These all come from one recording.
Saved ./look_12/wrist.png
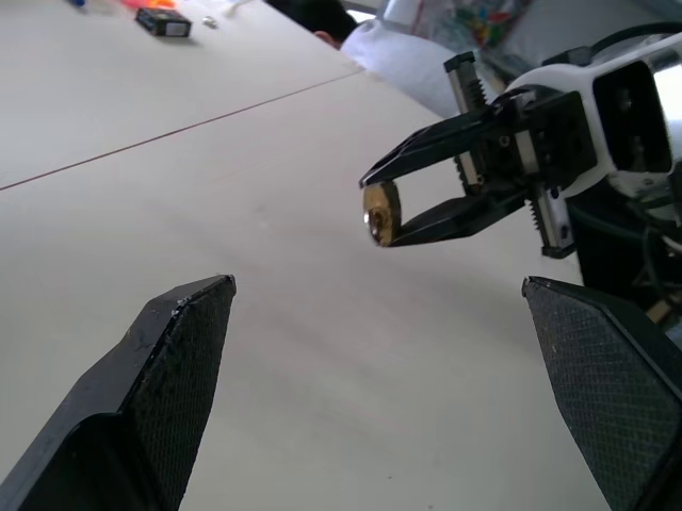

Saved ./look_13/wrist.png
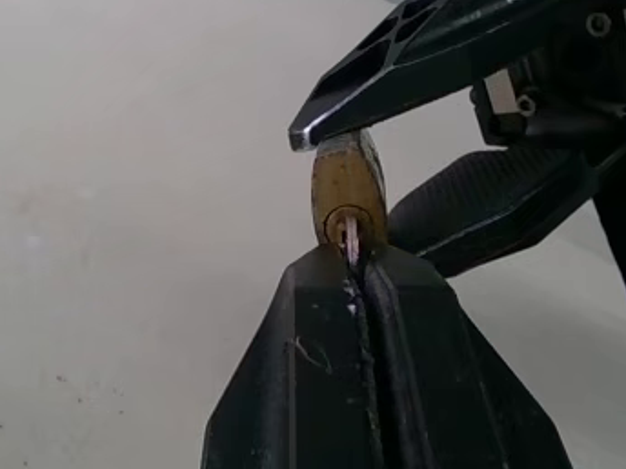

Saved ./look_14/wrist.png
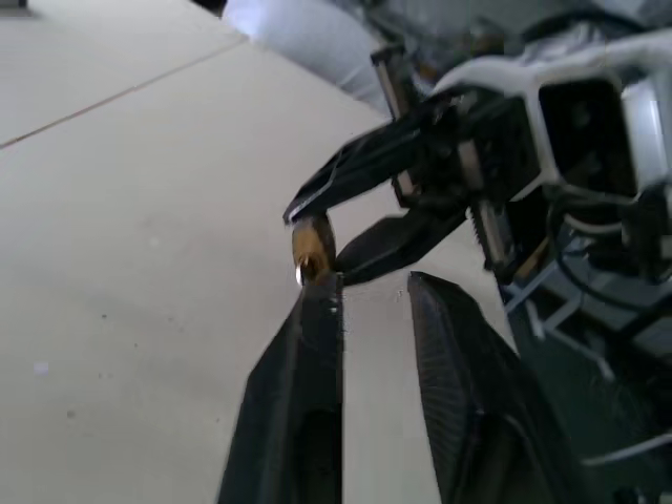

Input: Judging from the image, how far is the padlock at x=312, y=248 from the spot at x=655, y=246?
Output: I get 114 mm.
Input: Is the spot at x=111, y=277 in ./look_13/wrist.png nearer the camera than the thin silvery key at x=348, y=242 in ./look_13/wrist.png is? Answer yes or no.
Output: No.
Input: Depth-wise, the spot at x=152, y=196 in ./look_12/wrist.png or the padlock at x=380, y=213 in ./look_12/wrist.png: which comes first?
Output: The nearer one is the padlock at x=380, y=213 in ./look_12/wrist.png.
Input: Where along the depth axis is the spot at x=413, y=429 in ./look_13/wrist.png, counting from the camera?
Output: Maybe 63 mm.
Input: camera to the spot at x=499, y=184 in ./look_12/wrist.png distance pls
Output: Maybe 204 mm.
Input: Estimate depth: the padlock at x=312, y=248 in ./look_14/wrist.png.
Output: The camera is 130 mm from the padlock at x=312, y=248 in ./look_14/wrist.png.
